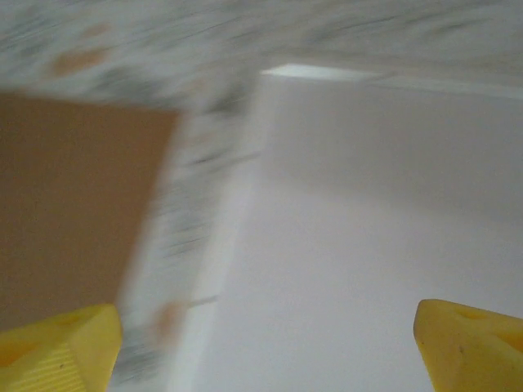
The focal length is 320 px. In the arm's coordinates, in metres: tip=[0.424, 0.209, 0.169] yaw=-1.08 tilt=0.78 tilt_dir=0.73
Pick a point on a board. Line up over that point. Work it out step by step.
Board: pixel (65, 204)
Spot straight below the gripper: (314, 306)
Offset right in the image ≈ -0.236 m
Offset up in the image ≈ 0.097 m
Image right, in the arm's axes = (cos(yaw), sin(yaw)) = (cos(-1.08), sin(-1.08)) = (0.471, -0.882)
Image up, in the arm's axes = (-sin(yaw), cos(yaw)) = (0.882, 0.471)
Move = offset right * image right + offset up * image up = -0.236 * (0.471, -0.882) + 0.097 * (0.882, 0.471) = (-0.026, 0.254) m
Target = tip + move = (0.424, 0.209) + (-0.026, 0.254) = (0.398, 0.463) m
Distance to move = sqrt((-0.026)^2 + 0.254^2) = 0.255 m
Already lined up (within 0.02 m)? 0.255 >= 0.02, so no
